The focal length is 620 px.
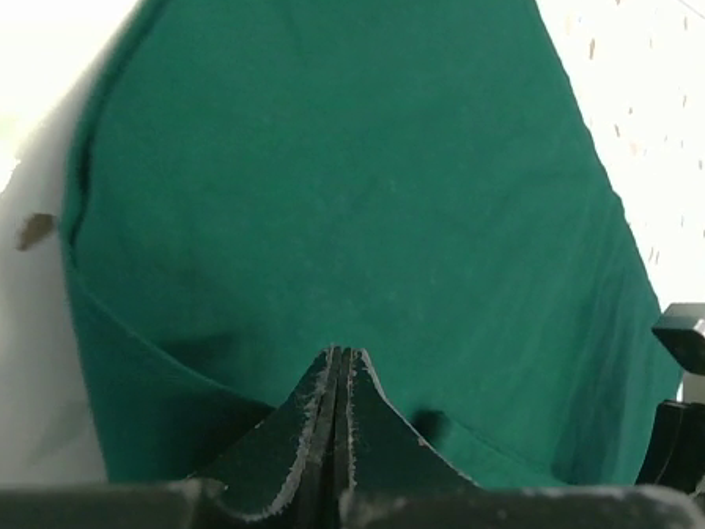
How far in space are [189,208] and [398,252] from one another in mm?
84

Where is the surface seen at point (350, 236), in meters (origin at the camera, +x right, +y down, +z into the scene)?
(-0.001, -0.009, 0.189)

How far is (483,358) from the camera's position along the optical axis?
0.868 feet

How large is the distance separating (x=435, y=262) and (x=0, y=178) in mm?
149

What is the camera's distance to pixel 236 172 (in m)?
0.154

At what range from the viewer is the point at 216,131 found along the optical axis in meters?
0.149

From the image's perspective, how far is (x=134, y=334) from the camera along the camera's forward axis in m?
0.131

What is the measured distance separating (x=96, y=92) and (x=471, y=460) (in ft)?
0.643

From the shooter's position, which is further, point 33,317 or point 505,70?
point 505,70

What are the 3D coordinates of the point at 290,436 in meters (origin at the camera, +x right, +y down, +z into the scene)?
(-0.009, 0.025, 0.091)

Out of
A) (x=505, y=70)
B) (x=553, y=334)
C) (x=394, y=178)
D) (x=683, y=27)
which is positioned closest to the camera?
(x=394, y=178)

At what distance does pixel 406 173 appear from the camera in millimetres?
208

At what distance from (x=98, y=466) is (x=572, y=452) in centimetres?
29.9

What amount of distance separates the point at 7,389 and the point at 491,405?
206mm

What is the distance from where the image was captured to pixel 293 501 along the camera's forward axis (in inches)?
2.56

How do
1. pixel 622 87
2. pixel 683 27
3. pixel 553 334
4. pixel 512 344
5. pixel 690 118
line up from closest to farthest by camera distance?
1. pixel 512 344
2. pixel 553 334
3. pixel 622 87
4. pixel 683 27
5. pixel 690 118

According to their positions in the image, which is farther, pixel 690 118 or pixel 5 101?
pixel 690 118

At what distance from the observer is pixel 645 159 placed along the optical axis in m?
0.443

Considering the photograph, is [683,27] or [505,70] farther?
[683,27]

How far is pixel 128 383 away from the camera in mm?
130

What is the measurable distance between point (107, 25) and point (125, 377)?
0.239 feet

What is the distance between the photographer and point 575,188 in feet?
1.080

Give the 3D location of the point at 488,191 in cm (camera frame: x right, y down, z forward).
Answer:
(5.7, -3.1, 25.5)
